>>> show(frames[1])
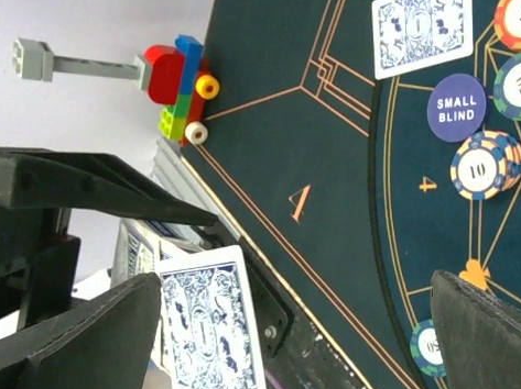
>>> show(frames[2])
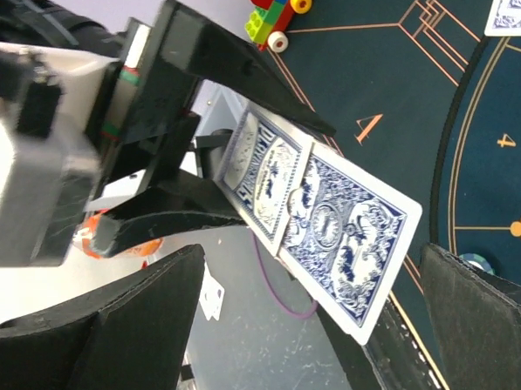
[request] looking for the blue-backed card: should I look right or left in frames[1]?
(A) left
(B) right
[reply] B
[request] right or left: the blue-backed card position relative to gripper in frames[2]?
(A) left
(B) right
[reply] B
